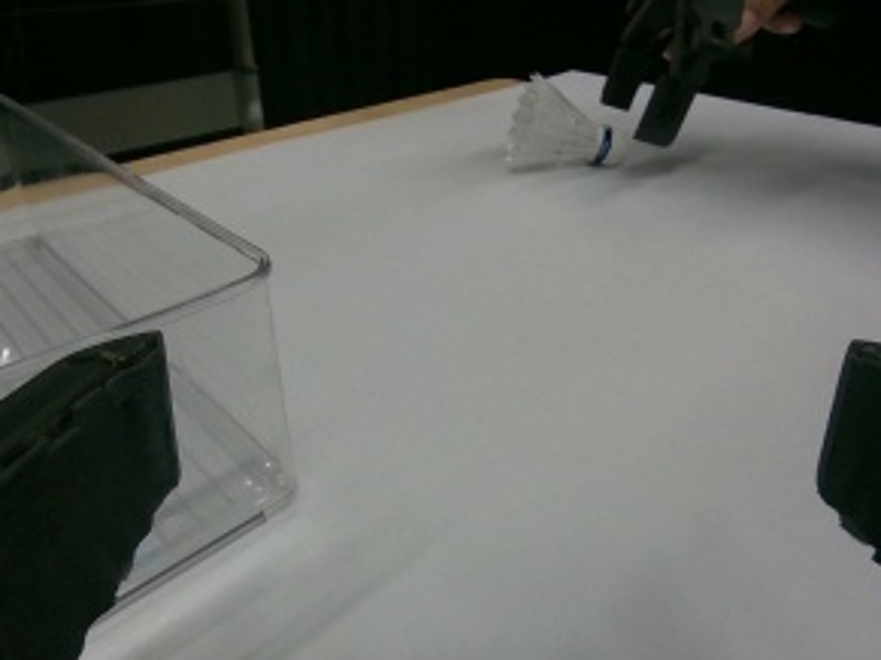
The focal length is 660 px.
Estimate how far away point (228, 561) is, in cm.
17.6
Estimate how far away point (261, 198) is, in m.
0.390
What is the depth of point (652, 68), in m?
0.459
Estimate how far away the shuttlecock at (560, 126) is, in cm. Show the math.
True span ≈ 4.6 cm
Endpoints: (560, 92), (560, 165)
Span in pixels = 165 - 92 = 73 px
Depth = focal length · true span / span in pixels = 660 · 4.6 / 73 = 41.6 cm
